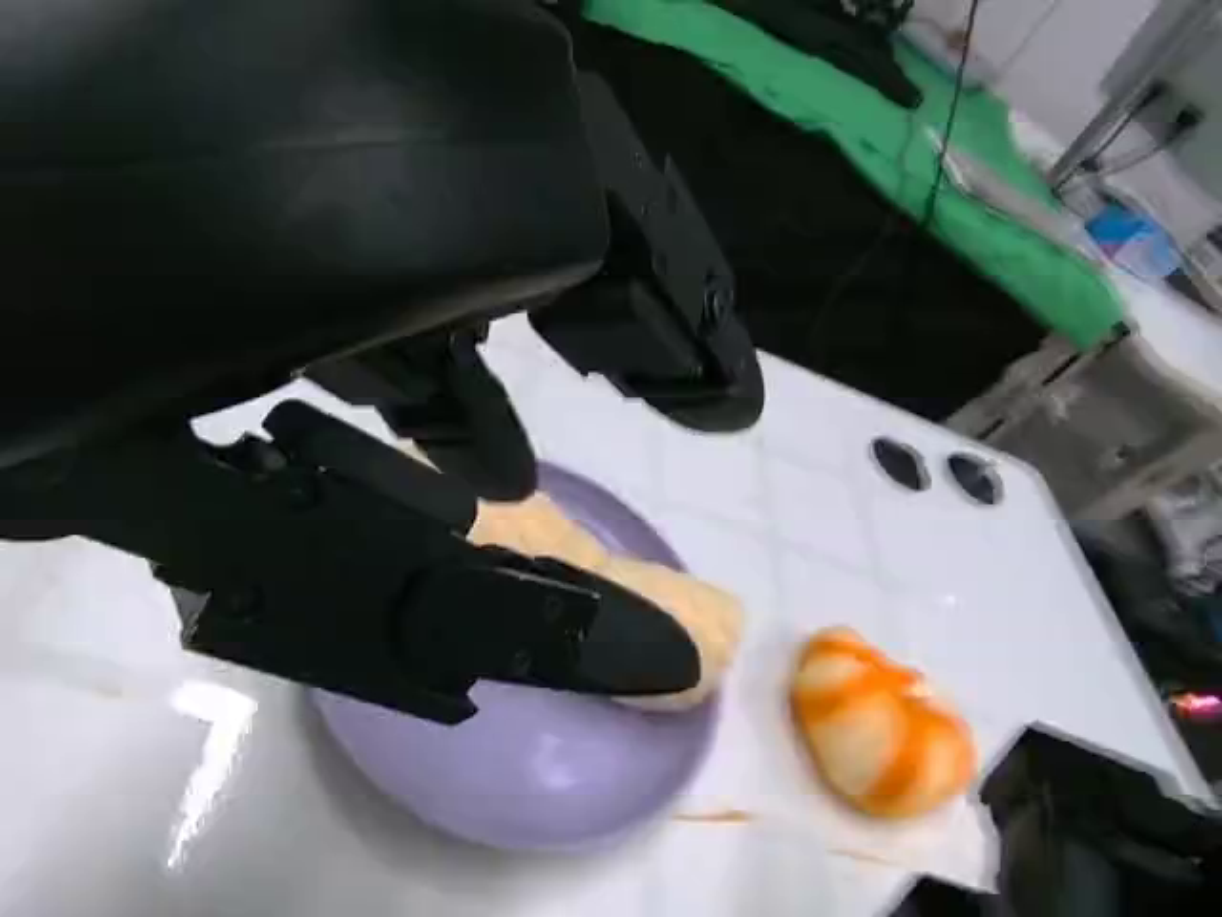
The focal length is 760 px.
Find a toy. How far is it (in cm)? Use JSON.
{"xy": [879, 723], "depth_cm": 37.0}
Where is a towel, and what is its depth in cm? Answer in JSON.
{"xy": [703, 619], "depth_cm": 35.6}
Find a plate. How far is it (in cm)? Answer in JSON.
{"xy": [518, 767], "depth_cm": 31.6}
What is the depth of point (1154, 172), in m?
1.624
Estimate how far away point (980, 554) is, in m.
0.569
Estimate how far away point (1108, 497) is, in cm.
106.3
